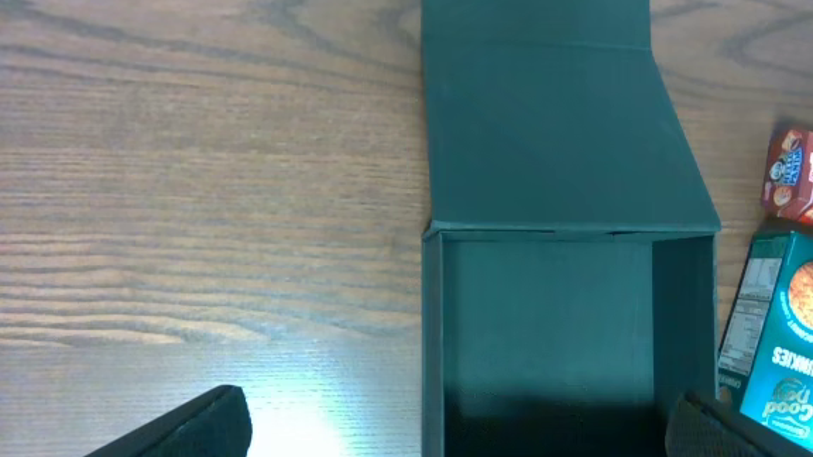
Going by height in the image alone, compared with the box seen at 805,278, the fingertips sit lower.
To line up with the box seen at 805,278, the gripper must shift right.
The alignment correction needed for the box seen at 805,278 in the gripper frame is 0.283 m right and 0.110 m down.
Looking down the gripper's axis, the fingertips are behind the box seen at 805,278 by 0.249 m.
